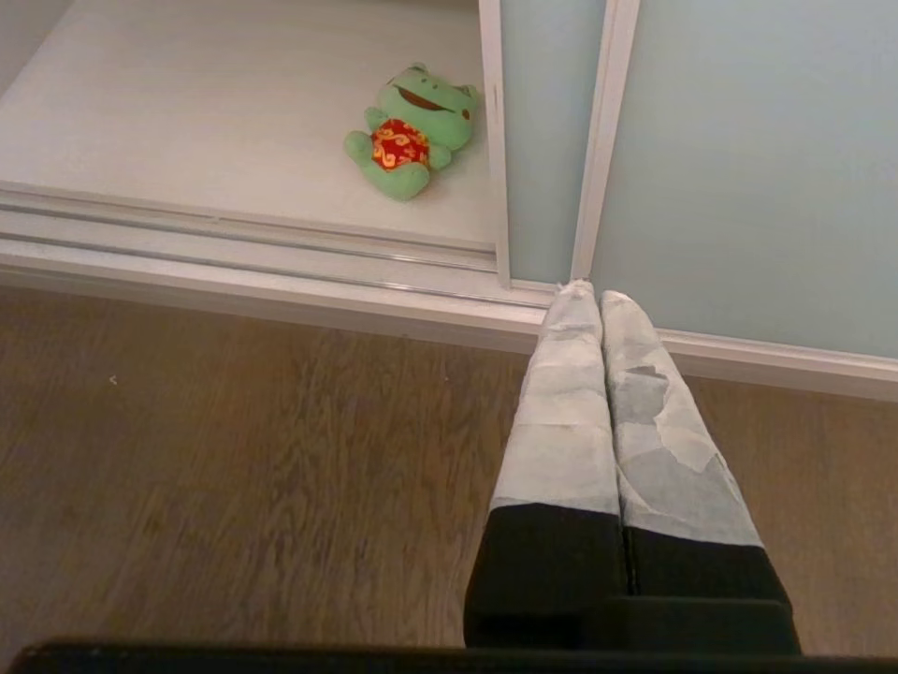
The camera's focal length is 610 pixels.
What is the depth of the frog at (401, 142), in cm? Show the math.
Actual size ≈ 15.9 cm
Edge pixels: (369, 181), (450, 84)
Size in the image = sqrt((450 - 369)^2 + (181 - 84)^2) = 126 px
Distance = focal length * actual size / size in the image = 610 * 15.9 / 126 = 77.0 cm
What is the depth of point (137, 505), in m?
0.67
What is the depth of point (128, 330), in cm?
76.2
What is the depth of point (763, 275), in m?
0.58
